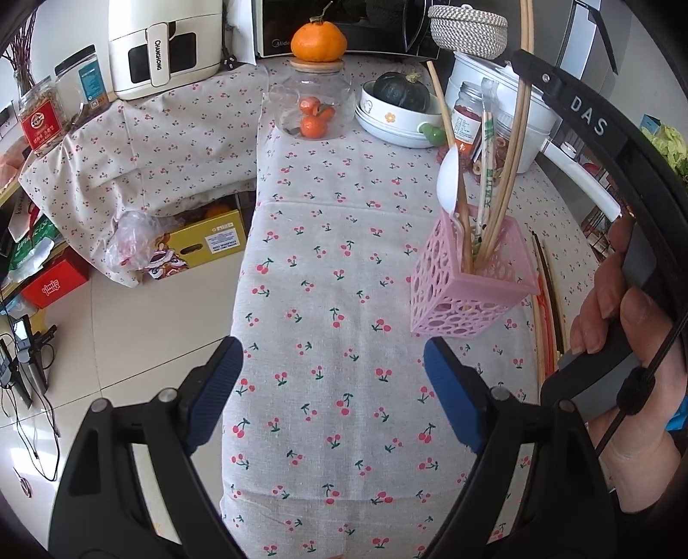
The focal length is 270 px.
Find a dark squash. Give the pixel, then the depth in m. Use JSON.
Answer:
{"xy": [398, 91], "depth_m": 0.333}

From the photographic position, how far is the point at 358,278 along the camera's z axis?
25.6 centimetres

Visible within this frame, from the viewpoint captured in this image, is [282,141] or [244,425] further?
[282,141]

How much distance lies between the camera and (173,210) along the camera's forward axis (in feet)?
1.520

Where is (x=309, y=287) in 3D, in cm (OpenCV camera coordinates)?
(-2.1, 1.5, 24.7)

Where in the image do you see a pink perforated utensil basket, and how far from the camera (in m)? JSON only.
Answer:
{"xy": [465, 279], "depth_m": 0.147}

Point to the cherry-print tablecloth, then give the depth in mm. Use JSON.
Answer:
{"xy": [327, 301], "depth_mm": 240}

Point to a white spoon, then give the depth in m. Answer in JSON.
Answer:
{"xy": [449, 181], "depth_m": 0.148}

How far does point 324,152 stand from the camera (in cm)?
36.4

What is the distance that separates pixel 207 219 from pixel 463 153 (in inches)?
19.73

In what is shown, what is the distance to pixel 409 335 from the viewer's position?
0.227 m

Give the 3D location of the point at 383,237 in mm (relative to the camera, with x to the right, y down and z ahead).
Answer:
(56, -36, 284)

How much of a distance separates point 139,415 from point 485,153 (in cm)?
23.2

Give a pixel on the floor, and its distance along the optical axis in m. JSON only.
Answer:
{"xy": [142, 344], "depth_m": 0.481}

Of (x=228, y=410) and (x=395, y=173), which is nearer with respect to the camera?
(x=228, y=410)

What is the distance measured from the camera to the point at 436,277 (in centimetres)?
18.4

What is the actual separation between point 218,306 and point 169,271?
0.163 meters

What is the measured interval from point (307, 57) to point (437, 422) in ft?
1.505

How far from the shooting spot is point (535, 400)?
0.187 meters

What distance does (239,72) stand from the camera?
1.241ft

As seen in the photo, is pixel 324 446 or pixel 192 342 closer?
pixel 324 446

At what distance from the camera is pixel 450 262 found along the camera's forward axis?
153 mm
